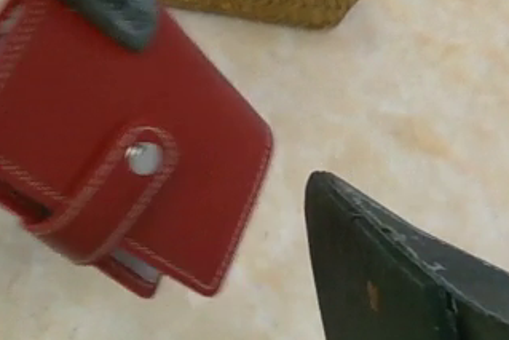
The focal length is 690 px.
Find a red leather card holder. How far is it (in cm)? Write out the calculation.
Position in the image: (102, 134)
Edges: (45, 241), (187, 37)
Apparent size = sqrt((187 - 45)^2 + (241 - 37)^2) = 249 px
Physical size: about 7.7 cm
Depth = focal length * physical size / apparent size = 690 * 7.7 / 249 = 21.3 cm
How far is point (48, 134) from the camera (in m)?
0.190
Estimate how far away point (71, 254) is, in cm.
19.9
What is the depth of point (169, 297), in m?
0.362
